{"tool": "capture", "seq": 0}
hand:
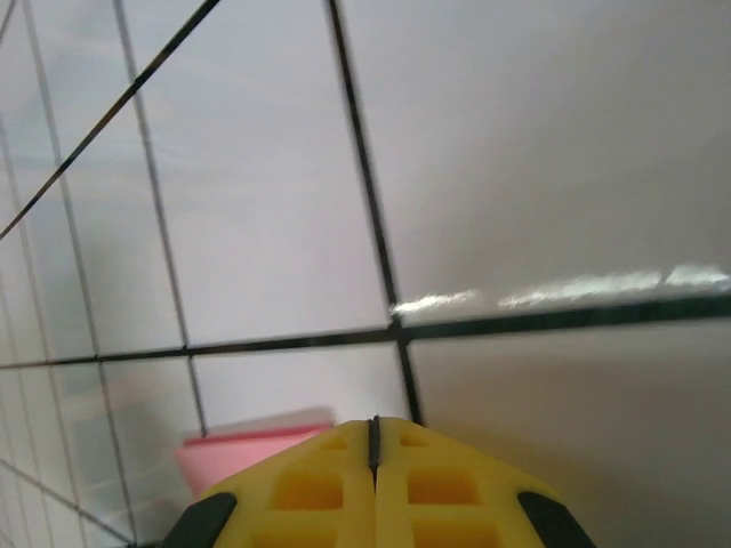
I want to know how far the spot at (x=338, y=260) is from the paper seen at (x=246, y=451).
Approximately 0.078 metres.
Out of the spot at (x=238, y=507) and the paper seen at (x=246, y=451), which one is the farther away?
The paper seen at (x=246, y=451).
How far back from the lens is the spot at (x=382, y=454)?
Approximately 0.074 metres.
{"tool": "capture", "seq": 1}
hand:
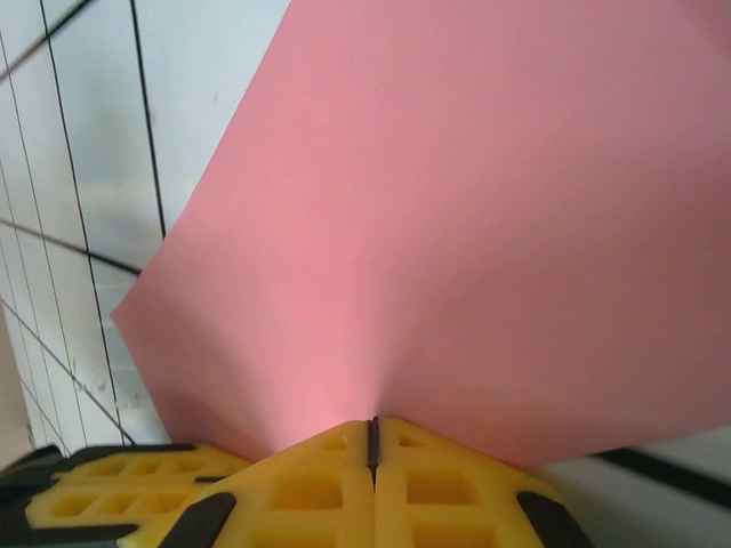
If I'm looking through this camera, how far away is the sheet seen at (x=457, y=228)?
Approximately 0.073 metres.
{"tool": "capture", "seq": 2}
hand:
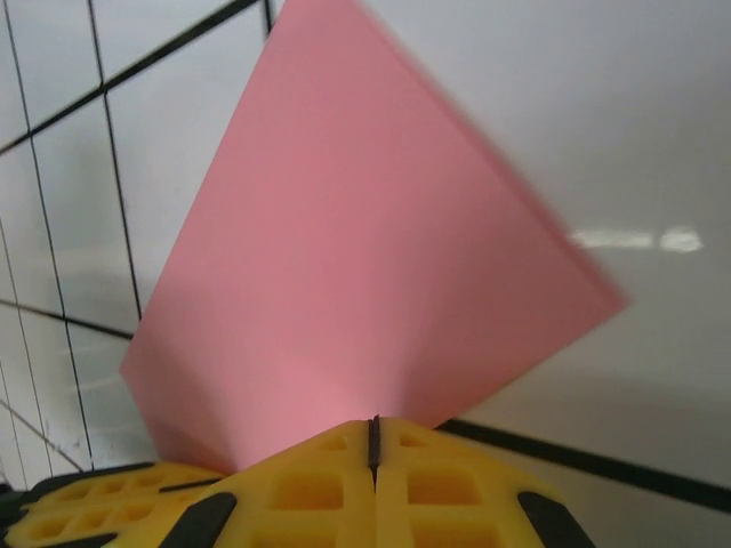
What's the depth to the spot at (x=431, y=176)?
Approximately 0.087 metres.
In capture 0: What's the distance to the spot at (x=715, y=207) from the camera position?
Approximately 0.060 metres.
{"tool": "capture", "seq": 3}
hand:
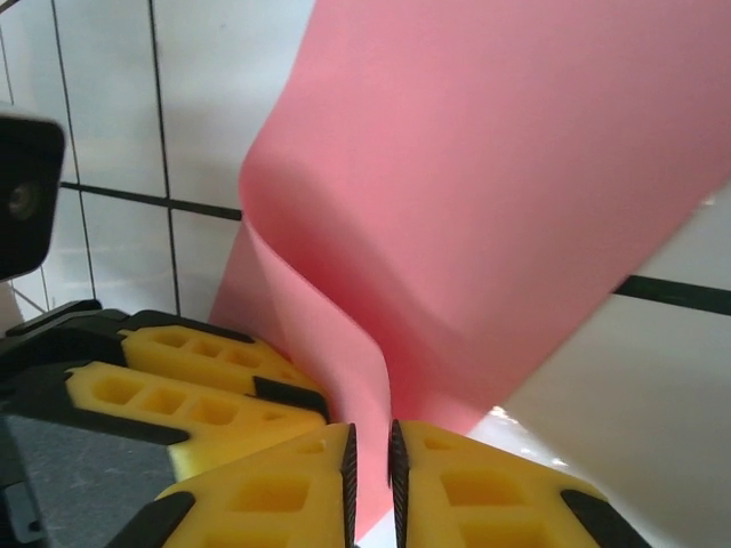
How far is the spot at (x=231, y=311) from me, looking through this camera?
Approximately 0.165 metres.
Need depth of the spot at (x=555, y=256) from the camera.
Approximately 0.085 metres.
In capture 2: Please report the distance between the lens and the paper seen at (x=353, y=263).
Approximately 0.104 metres.
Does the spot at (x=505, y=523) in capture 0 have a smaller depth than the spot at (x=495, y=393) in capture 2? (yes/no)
Yes.
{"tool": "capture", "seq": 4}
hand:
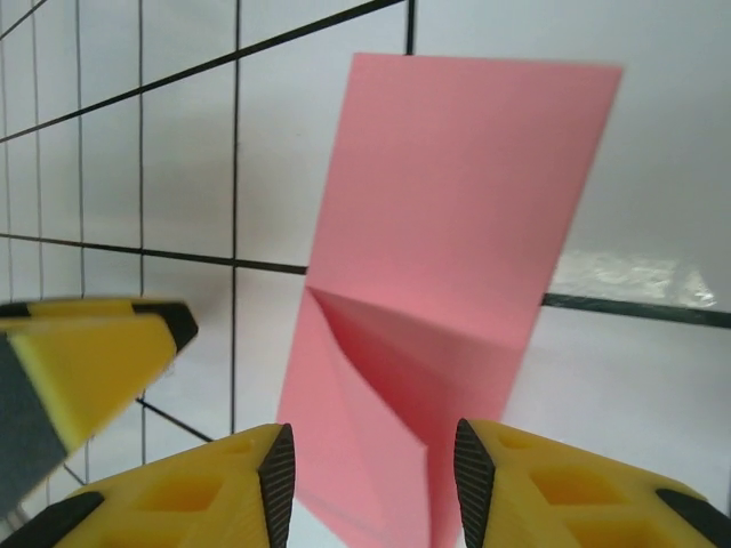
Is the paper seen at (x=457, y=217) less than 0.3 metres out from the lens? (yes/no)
Yes.
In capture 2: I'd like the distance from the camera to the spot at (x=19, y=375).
Approximately 0.347 metres.
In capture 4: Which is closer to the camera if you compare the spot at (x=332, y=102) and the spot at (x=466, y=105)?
The spot at (x=466, y=105).
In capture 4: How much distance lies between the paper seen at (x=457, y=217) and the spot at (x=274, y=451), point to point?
Approximately 0.097 metres.
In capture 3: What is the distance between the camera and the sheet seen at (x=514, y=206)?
Approximately 0.089 metres.
